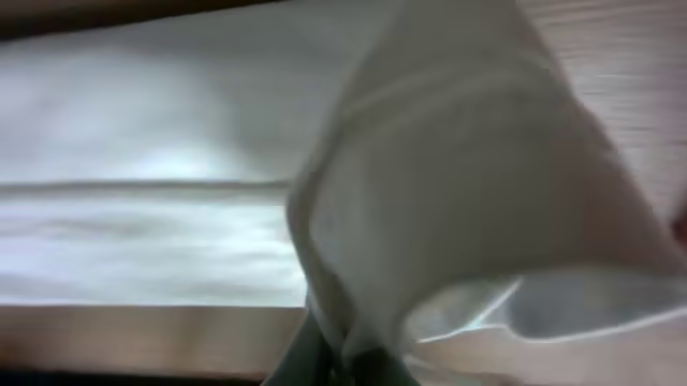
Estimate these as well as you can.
How far away from the viewer does the point at (105, 90) sit? In inches, please.
Roughly 5.1in.

how much behind the point at (618, 47) is the point at (409, 262)
In inches, please.
Roughly 2.4in.

Quick one: depth of the point at (63, 160)? In inches, please.
Roughly 6.1in.

Which is closer: the point at (639, 42), the point at (531, 296)?
The point at (639, 42).

Distance from camera to the point at (686, 115): does it exceed 2in?
Yep.

